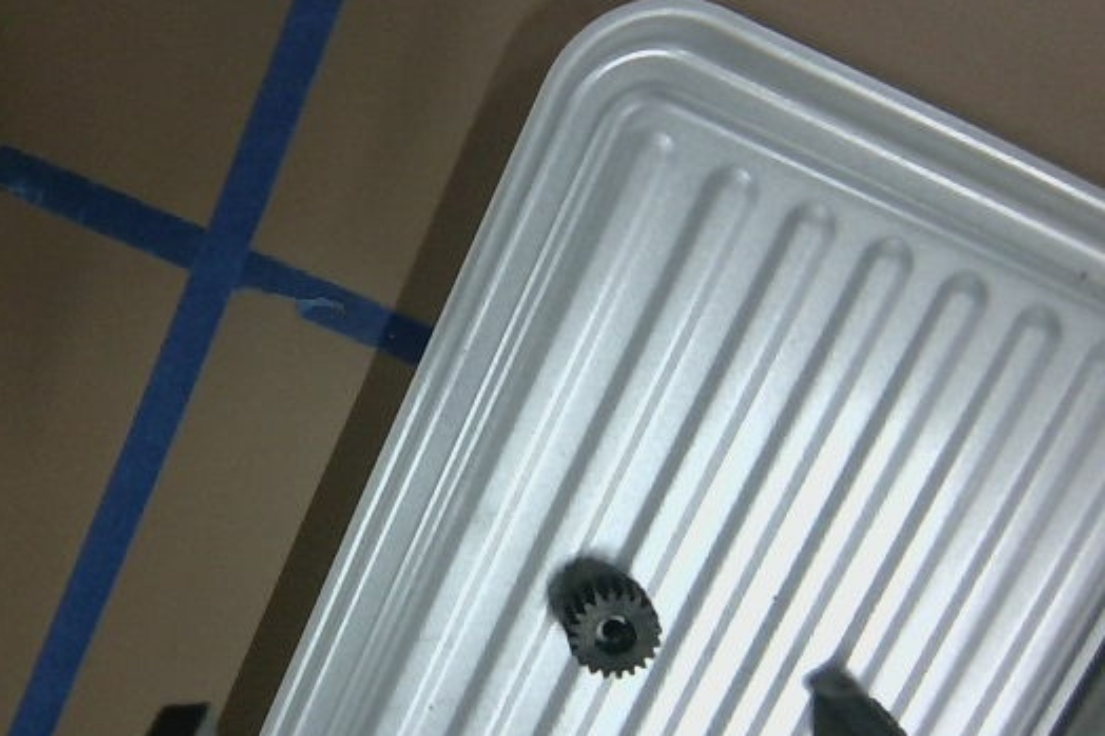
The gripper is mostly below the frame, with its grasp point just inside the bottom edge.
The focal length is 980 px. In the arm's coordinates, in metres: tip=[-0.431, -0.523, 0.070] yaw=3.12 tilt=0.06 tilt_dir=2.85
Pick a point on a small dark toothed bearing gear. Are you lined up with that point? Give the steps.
Small dark toothed bearing gear: at (610, 621)
Spot straight below the gripper: (469, 576)
Offset right in the picture ≈ 0.033 m
Offset up in the picture ≈ -0.010 m
Picture right, in the arm's axes = (cos(yaw), sin(yaw)) = (cos(3.12), sin(3.12)) = (-1.000, 0.022)
Picture up, in the arm's axes = (-sin(yaw), cos(yaw)) = (-0.022, -1.000)
Move = offset right × picture right + offset up × picture up = 0.033 × (-1.000, 0.022) + (-0.010) × (-0.022, -1.000) = (-0.033, 0.011) m
Target = tip + move = (-0.431, -0.523) + (-0.033, 0.011) = (-0.464, -0.512) m
Distance to move = √((-0.033)² + 0.011²) = 0.035 m
Lined up (within 0.02 m)? 0.035 ≥ 0.02, so no
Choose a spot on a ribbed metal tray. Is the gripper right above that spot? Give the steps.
Ribbed metal tray: at (764, 353)
Spot straight below the gripper: (469, 576)
Offset right in the picture ≈ 0.069 m
Offset up in the picture ≈ 0.051 m
Picture right, in the arm's axes = (cos(yaw), sin(yaw)) = (cos(3.12), sin(3.12)) = (-1.000, 0.022)
Picture up, in the arm's axes = (-sin(yaw), cos(yaw)) = (-0.022, -1.000)
Move = offset right × picture right + offset up × picture up = 0.069 × (-1.000, 0.022) + 0.051 × (-0.022, -1.000) = (-0.070, -0.049) m
Target = tip + move = (-0.431, -0.523) + (-0.070, -0.049) = (-0.501, -0.572) m
Distance to move = √((-0.070)² + (-0.049)²) = 0.085 m
Lined up (within 0.02 m)? 0.085 ≥ 0.02, so no
